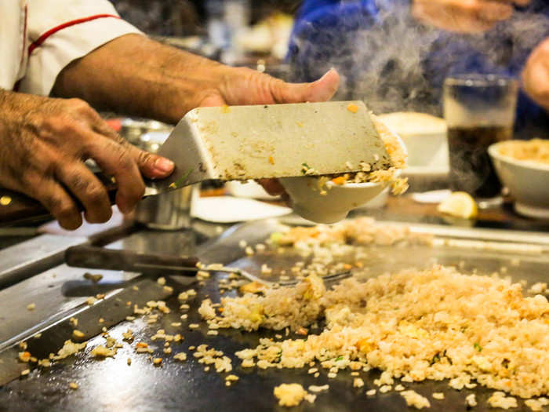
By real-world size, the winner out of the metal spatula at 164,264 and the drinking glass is the metal spatula.
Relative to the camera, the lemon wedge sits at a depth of 110.2 cm.
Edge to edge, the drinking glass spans 7.5 cm.
